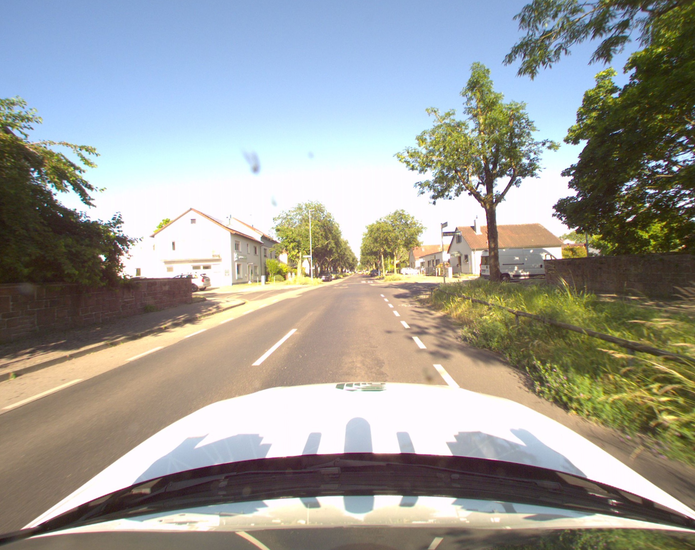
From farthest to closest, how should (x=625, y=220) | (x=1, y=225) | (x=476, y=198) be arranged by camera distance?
1. (x=625, y=220)
2. (x=476, y=198)
3. (x=1, y=225)

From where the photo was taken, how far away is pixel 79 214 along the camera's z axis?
933 cm

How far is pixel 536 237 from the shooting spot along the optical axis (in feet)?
113

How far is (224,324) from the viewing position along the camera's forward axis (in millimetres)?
9642

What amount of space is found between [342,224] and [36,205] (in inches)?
1646

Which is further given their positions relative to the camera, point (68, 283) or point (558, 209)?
point (558, 209)

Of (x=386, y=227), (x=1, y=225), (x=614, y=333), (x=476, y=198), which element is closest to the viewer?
(x=614, y=333)

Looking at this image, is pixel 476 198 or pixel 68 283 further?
pixel 476 198

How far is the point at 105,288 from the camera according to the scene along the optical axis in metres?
10.6

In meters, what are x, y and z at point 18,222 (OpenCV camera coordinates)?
(-7.39, -1.16, 7.08)

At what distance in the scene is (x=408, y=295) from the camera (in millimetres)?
15920

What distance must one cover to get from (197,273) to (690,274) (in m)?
31.8

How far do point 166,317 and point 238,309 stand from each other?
279cm

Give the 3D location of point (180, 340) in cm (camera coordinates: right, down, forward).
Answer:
(-398, 155, 750)

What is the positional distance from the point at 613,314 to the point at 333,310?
787 centimetres

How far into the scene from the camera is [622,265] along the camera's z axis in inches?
431

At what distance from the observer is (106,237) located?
9279mm

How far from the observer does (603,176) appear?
9.56m

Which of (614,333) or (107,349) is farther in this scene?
(107,349)

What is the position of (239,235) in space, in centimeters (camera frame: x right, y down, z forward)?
(-1316, -484, 3770)

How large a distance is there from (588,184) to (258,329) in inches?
509

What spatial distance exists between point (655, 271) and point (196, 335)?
1413 centimetres

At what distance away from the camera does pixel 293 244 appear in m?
36.9
